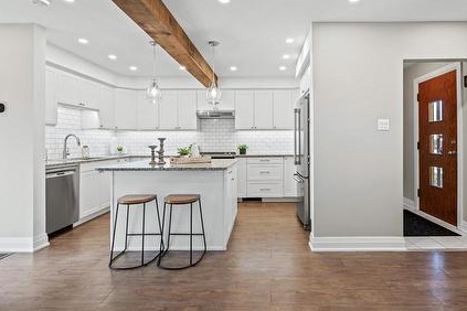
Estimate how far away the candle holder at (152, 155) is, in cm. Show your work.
Edges: (152, 144), (152, 165)
Physical span ~ 27.8 cm
Apparent span = 165 - 144 = 21 px
Focal length ~ 280 px
Depth = focal length * physical span / apparent span = 280 * 27.8 / 21 = 370.7 cm
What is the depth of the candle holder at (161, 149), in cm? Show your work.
Edges: (161, 137), (161, 165)
Physical span ~ 37.9 cm
Apparent span = 165 - 137 = 28 px
Depth = focal length * physical span / apparent span = 280 * 37.9 / 28 = 379.0 cm
